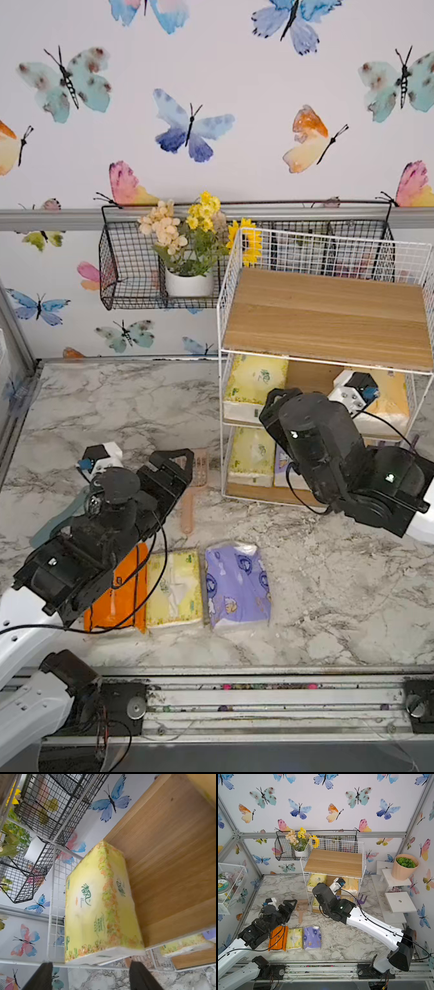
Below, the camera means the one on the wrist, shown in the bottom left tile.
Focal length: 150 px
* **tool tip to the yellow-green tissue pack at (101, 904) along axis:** 6.8 cm
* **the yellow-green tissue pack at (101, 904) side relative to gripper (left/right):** right
